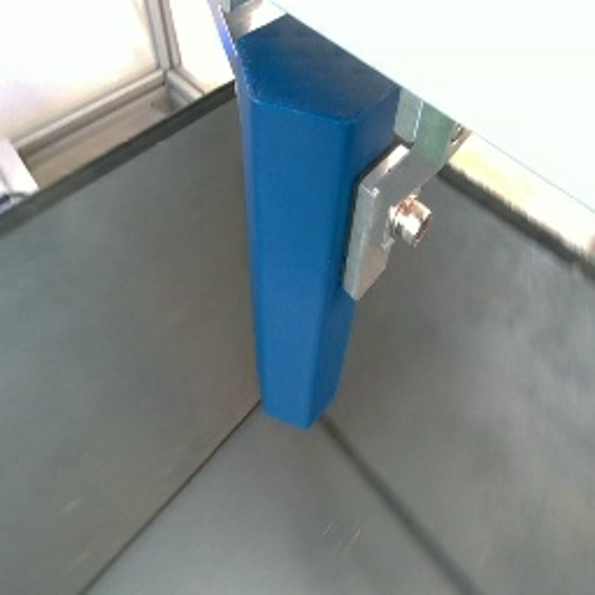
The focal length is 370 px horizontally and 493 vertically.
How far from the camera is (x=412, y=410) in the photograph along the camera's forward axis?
1.050ft

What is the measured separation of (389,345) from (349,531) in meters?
0.129

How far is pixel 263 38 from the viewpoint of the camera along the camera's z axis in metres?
0.118

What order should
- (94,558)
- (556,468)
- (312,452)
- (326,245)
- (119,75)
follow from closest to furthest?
1. (326,245)
2. (556,468)
3. (94,558)
4. (312,452)
5. (119,75)

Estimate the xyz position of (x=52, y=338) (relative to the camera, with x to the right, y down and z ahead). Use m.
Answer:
(-0.184, 0.022, 0.278)

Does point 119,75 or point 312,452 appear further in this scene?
point 119,75

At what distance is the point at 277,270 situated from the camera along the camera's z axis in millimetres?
138

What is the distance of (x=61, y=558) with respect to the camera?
0.283 m

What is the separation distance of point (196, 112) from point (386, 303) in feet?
0.717

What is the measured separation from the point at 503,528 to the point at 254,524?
203 millimetres

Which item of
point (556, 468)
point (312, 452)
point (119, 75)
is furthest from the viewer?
point (119, 75)

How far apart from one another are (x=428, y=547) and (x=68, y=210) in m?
0.366

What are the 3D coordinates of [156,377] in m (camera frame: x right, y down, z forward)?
(-0.117, 0.051, 0.318)

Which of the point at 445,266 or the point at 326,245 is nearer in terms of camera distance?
the point at 326,245

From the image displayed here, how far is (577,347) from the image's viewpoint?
26.4 cm

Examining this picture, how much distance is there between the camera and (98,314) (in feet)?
0.965

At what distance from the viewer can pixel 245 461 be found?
1.149ft

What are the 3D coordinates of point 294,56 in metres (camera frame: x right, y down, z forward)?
(0.001, -0.057, 0.112)

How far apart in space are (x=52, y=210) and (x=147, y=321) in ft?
0.316

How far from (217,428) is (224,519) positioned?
0.061 m

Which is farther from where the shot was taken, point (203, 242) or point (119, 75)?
point (119, 75)

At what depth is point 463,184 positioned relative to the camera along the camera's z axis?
31.5 cm

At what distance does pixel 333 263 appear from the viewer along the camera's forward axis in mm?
131
